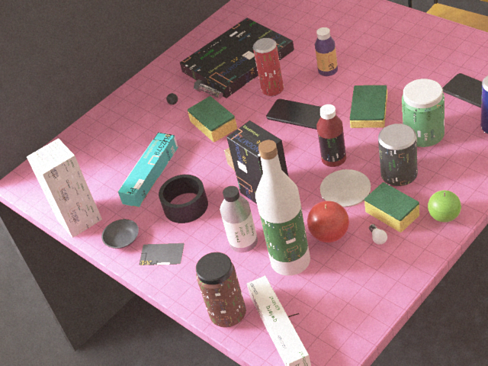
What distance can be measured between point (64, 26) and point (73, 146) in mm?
276

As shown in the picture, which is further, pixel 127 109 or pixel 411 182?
pixel 127 109

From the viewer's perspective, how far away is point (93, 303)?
2342 mm

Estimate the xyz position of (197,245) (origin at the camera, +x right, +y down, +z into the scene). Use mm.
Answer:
(-92, 124, 1685)

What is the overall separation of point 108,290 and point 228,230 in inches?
33.74

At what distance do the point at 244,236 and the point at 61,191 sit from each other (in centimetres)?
37.6

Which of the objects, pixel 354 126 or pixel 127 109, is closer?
pixel 354 126

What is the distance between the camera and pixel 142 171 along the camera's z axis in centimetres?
180.4

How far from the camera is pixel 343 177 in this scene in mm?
1742

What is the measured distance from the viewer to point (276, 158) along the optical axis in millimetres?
1417

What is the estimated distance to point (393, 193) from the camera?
1.640m

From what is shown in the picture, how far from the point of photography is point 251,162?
64.39 inches

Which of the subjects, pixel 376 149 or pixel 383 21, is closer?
pixel 376 149

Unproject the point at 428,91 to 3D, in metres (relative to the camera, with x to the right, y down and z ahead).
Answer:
(0.370, -0.183, 1.702)

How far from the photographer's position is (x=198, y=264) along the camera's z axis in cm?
146.3

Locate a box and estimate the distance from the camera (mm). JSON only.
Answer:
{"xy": [232, 57], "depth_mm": 2046}

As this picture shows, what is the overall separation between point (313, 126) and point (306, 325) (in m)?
0.516

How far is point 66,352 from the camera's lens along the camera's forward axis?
236.6 cm
